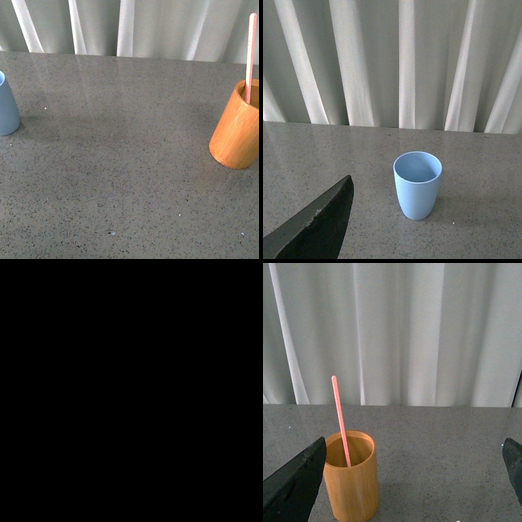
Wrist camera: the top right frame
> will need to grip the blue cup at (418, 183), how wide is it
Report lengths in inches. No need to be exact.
about 3 in
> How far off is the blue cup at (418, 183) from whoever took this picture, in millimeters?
about 327 mm
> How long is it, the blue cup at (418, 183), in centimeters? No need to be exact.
about 12 cm
